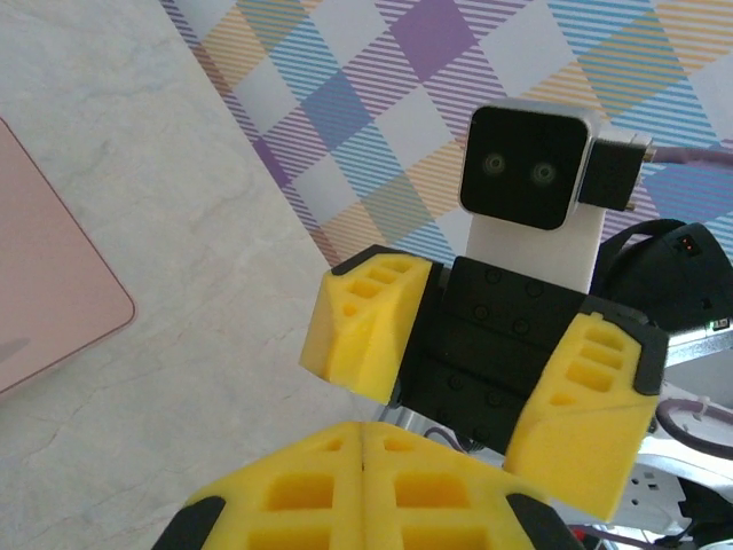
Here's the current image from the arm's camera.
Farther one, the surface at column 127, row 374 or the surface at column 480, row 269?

The surface at column 127, row 374.

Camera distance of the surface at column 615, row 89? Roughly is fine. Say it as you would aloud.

Five hundred fifty millimetres.

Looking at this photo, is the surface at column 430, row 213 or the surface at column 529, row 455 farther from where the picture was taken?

The surface at column 430, row 213.

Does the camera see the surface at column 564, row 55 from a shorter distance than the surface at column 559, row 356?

No.

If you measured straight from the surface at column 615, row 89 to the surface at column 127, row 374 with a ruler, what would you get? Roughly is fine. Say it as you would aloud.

Six hundred twenty-seven millimetres.

